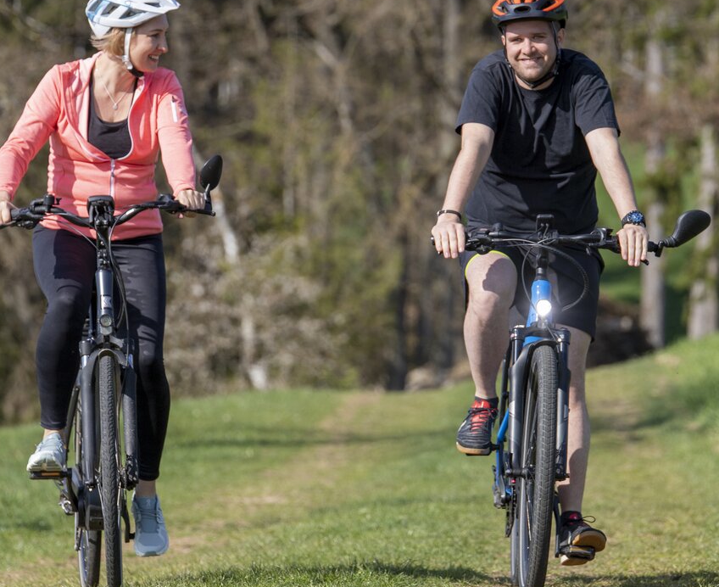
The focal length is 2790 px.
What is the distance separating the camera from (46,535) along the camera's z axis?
17596 mm

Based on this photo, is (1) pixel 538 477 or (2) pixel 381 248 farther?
(2) pixel 381 248

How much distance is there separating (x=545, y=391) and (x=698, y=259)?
4528 cm

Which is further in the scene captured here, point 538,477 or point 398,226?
point 398,226

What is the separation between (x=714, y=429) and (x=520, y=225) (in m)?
13.8

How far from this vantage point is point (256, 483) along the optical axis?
23107mm

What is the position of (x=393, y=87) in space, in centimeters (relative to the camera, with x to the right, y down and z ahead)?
(78, -465, 6297)

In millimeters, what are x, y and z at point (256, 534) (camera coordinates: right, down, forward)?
(-632, 1480, 17120)

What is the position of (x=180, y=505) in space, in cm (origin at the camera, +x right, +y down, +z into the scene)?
(-133, 156, 2064)

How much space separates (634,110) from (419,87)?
6110 mm

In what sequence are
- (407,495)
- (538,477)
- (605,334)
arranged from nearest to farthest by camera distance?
(538,477) → (407,495) → (605,334)

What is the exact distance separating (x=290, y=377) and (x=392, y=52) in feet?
27.2

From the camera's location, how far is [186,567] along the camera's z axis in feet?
46.4

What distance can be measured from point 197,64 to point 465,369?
8.36m

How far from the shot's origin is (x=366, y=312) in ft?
196

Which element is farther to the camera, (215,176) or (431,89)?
(431,89)

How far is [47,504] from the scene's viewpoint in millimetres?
20066

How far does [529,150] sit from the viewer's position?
11372 millimetres

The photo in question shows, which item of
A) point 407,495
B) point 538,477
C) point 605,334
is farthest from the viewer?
point 605,334

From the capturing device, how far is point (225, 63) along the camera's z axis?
56.0 m

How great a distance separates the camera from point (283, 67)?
59446 millimetres

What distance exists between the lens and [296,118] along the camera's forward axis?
57.5 m

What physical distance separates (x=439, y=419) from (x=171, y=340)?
20.5 meters
